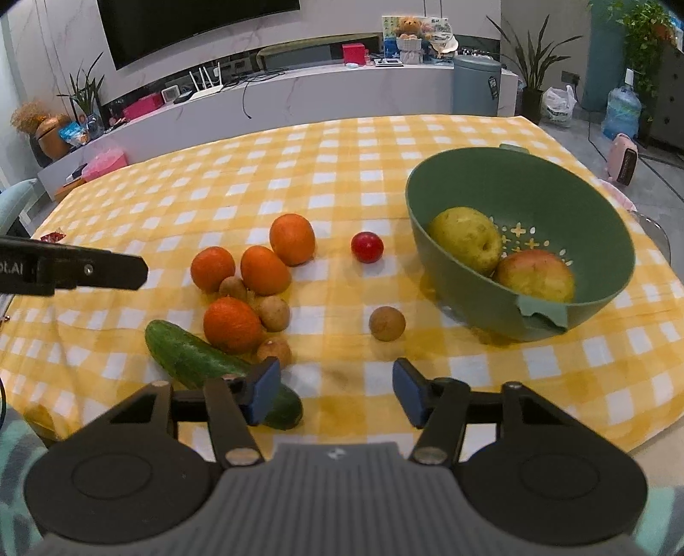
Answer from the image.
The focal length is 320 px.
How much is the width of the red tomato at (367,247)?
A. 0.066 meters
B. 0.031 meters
B.
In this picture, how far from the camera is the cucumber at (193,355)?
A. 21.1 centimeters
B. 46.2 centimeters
A.
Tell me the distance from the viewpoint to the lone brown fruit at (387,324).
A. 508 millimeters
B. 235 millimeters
B.
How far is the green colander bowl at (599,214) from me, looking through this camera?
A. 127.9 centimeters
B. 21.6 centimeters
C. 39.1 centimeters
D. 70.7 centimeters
B.
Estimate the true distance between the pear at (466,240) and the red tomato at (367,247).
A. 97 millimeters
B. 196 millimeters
A.
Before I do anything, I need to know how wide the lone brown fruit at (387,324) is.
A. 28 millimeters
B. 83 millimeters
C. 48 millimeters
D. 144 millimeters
A.
